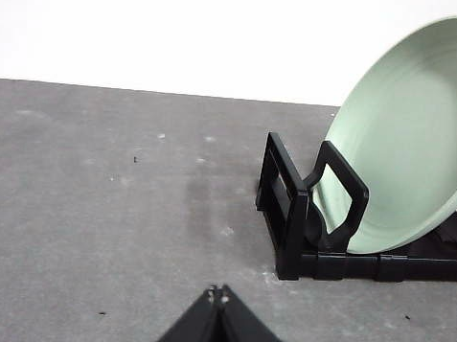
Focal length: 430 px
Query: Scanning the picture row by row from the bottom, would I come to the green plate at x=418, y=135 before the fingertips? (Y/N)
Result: N
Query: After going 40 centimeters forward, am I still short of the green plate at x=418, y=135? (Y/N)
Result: N
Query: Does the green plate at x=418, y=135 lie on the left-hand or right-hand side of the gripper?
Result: right
